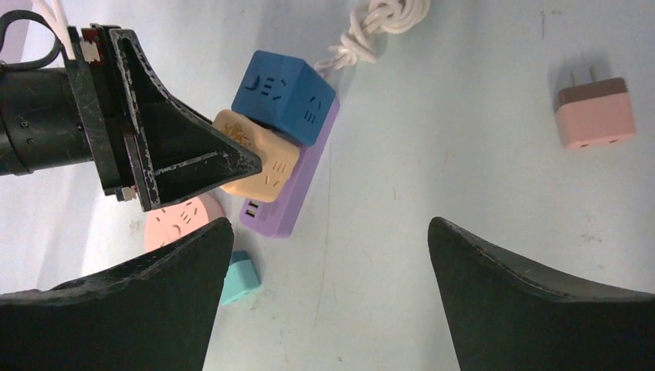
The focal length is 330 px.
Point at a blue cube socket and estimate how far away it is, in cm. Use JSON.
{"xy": [285, 94], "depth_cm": 26.9}
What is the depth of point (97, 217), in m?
0.480
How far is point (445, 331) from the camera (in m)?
0.282
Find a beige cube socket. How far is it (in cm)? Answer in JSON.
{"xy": [258, 187], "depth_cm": 26.5}
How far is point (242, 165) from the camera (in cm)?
24.2
